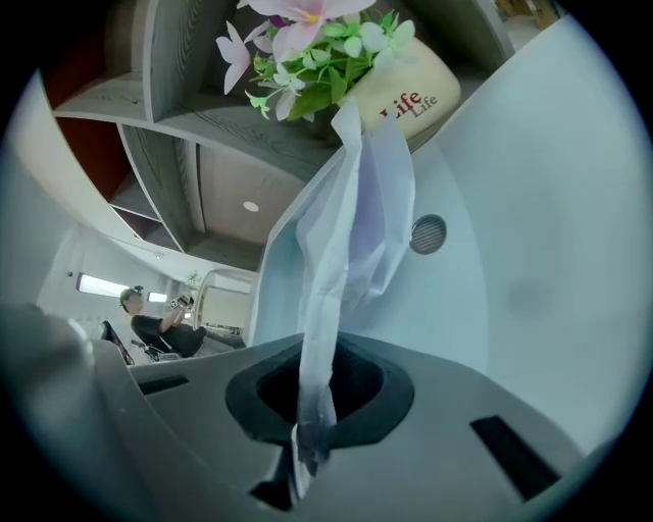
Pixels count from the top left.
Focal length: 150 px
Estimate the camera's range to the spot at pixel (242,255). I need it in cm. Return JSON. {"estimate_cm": 67.3}
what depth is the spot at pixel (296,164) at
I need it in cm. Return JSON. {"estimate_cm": 18.5}
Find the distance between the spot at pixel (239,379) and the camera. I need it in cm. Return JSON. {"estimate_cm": 4.9}
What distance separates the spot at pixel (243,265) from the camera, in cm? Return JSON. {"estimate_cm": 66.8}
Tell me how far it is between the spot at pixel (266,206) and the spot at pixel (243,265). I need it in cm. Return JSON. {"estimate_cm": 36.2}
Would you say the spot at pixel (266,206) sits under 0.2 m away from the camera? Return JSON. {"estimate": false}
